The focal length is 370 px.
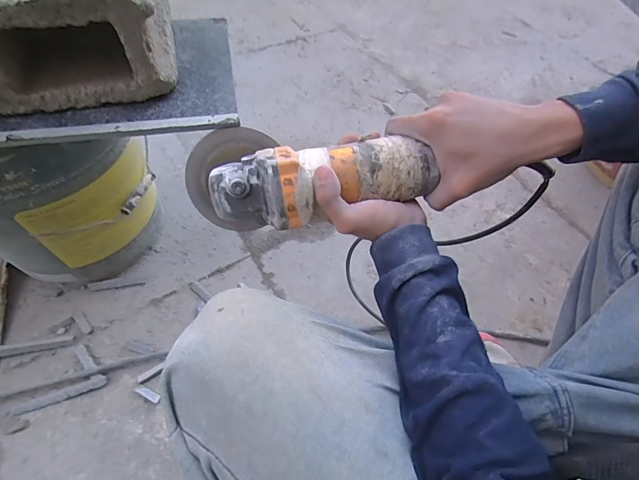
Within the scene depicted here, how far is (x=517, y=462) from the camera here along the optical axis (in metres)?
0.226

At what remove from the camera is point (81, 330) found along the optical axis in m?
0.569

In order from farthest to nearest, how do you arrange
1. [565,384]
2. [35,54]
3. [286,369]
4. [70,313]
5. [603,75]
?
[603,75] > [70,313] > [35,54] > [565,384] > [286,369]

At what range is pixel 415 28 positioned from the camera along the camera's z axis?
117.1cm

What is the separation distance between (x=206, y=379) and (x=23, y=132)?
0.283 meters

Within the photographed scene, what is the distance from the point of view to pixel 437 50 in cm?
112.6

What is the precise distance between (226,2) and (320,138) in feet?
2.399

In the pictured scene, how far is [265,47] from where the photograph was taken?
1.063 metres

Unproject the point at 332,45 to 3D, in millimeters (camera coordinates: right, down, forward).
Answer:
(38, -573, 1080)

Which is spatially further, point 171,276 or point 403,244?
point 171,276

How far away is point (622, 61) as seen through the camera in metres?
1.200

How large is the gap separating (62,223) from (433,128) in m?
0.472

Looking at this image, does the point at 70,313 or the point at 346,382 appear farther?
the point at 70,313

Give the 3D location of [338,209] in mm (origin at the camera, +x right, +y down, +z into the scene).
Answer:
(16, -25, 304)

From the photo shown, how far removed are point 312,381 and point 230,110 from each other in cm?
26.3

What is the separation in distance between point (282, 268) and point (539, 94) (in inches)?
37.77

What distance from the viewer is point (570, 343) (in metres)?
0.327

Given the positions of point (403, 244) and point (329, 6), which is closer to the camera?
point (403, 244)

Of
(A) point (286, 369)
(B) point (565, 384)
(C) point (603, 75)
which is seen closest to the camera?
(A) point (286, 369)

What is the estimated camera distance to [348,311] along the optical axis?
62.0cm

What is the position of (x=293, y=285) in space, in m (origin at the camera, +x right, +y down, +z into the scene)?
(-0.045, 0.079, 0.636)

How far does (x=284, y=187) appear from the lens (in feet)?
0.994

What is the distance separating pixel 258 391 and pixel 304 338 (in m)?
0.049
